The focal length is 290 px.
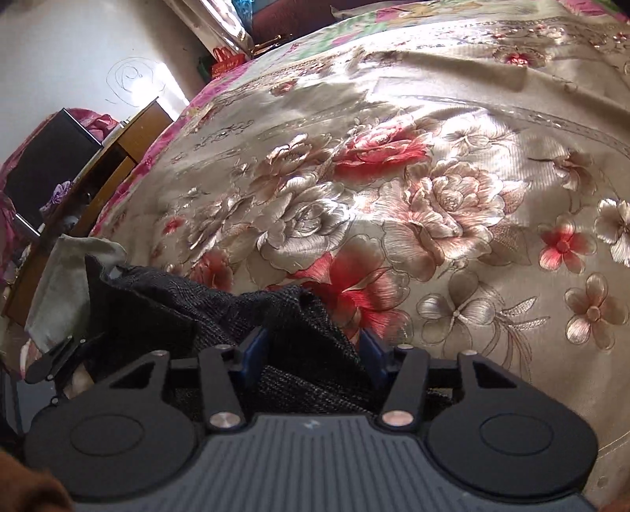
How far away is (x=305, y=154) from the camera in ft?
1.04

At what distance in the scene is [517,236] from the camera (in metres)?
0.15

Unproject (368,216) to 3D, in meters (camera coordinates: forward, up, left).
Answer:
(0.217, 0.037, -0.044)

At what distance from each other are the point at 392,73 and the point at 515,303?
361mm

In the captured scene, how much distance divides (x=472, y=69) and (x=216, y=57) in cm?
233.3

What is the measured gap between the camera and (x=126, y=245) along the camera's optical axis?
43.9cm

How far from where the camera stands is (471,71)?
266 millimetres

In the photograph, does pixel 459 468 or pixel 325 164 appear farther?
pixel 325 164

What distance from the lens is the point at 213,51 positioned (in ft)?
5.89

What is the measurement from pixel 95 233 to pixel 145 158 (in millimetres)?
341

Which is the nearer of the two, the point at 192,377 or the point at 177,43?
the point at 192,377

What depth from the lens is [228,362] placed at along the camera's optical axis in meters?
0.09

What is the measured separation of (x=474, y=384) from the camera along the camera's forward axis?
0.208 feet

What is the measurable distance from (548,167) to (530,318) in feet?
0.40

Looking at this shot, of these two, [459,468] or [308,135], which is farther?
[308,135]

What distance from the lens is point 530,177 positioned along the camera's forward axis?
15.9cm

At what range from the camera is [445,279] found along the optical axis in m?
0.16

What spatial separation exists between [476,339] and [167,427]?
142 mm

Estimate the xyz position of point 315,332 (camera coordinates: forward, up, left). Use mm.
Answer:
(137, -32, -2)

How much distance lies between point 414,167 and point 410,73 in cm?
21.0

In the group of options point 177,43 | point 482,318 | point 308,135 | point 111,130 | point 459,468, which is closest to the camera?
point 459,468

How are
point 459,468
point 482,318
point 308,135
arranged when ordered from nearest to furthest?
point 459,468 → point 482,318 → point 308,135

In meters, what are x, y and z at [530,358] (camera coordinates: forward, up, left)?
(0.109, -0.046, -0.109)
